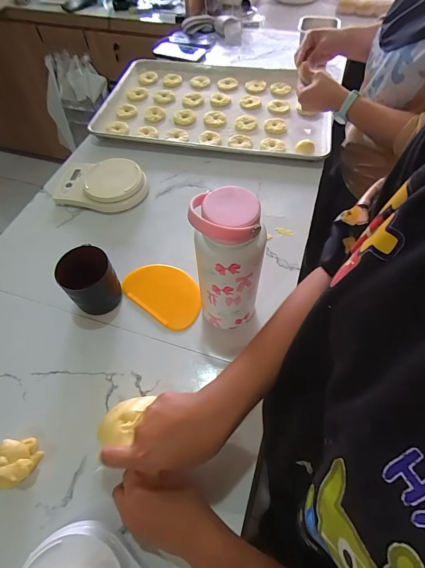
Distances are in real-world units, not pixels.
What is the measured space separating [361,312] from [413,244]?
0.158 ft

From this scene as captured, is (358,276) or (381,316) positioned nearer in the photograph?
(381,316)

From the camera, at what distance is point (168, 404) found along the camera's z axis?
1.079 ft

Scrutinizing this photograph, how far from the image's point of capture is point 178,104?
0.884 m

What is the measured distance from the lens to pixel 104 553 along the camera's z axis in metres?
0.351

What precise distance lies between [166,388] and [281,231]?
1.209 ft

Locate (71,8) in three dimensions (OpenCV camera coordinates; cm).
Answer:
(-57.0, -111.3, 128.5)

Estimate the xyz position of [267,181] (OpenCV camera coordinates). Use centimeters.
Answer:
(12.6, -23.5, 72.6)

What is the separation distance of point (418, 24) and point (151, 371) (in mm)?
735

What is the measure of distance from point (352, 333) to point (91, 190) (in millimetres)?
609

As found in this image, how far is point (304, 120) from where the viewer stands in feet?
2.774

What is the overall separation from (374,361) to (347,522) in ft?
0.277

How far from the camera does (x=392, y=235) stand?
0.186 metres

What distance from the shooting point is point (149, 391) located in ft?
1.563

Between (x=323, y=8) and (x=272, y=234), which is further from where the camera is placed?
(x=323, y=8)

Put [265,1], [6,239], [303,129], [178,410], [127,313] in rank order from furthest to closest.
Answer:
1. [265,1]
2. [303,129]
3. [6,239]
4. [127,313]
5. [178,410]

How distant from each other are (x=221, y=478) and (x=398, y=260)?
0.376 meters

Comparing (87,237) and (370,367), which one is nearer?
(370,367)

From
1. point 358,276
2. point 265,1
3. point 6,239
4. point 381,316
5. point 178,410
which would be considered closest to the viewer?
point 381,316

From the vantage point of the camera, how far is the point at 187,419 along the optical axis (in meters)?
0.305

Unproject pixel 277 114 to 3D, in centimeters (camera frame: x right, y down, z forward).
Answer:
(17.5, -45.4, 85.0)

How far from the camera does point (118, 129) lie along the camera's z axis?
81.8 cm

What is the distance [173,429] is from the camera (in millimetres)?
303
